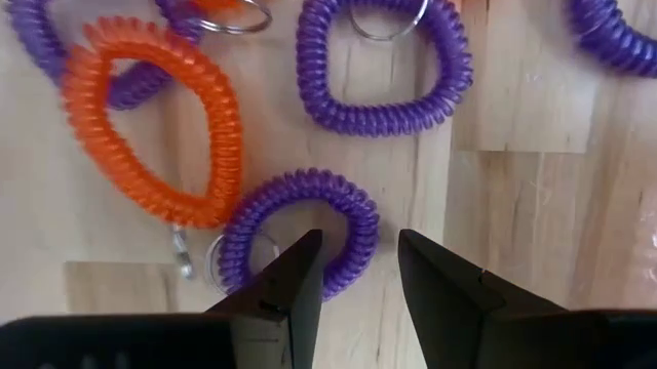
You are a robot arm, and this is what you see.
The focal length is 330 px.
Should the camera swing right or left to carry the orange keychain at pixel (154,133) away from the centre of the view? Answer: Right.
A lid slides in horizontally and hides the orange keychain at pixel (154,133) only after hiding the small purple keychain at pixel (269,209). From which side of the image does it enter: left or right? Answer: Right.
